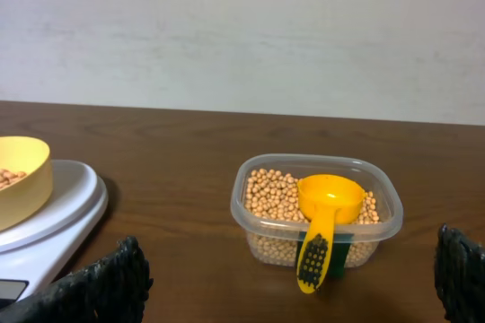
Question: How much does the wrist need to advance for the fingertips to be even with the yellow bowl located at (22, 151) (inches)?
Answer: Roughly 8in.

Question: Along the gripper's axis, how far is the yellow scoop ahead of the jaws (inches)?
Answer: Roughly 7in.

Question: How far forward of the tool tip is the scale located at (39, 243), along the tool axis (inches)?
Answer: Roughly 5in.

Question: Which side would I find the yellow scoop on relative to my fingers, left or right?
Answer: Right.

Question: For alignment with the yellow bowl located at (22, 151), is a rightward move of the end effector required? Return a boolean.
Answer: False

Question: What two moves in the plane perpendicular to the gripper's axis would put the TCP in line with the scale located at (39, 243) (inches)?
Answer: Left 9in; down 4in.

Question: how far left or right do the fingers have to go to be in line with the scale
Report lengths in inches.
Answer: Left 9in.

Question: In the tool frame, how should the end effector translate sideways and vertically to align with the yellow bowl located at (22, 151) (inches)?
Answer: Left 11in; down 2in.

